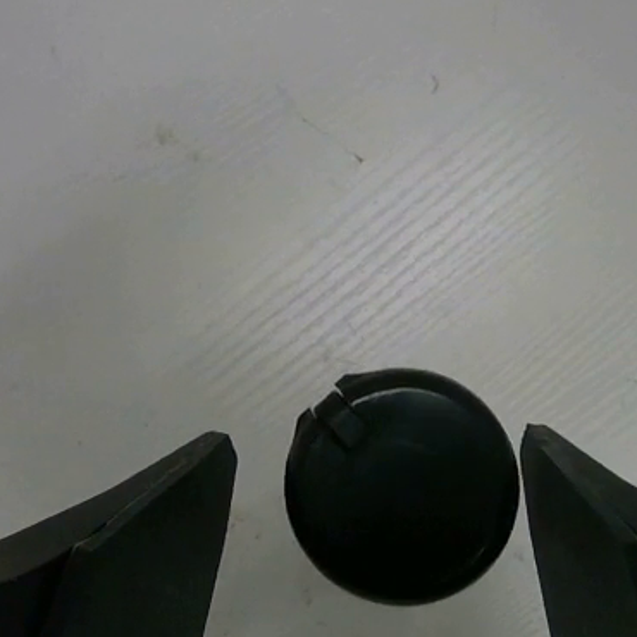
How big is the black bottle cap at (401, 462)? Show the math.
Physical size ~ 3.9 cm
Opposite edges: (401, 371), (401, 603)
Apparent size = 603 - 371 = 232 px
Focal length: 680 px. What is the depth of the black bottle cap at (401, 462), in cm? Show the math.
Distance = focal length * physical size / apparent size = 680 * 3.9 / 232 = 11.4 cm
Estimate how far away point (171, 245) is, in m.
0.226
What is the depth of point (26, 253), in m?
0.225
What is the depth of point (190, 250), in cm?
22.6
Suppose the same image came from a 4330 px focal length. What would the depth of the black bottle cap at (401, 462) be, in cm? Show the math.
Distance = focal length * physical size / apparent size = 4330 * 3.9 / 232 = 72.8 cm
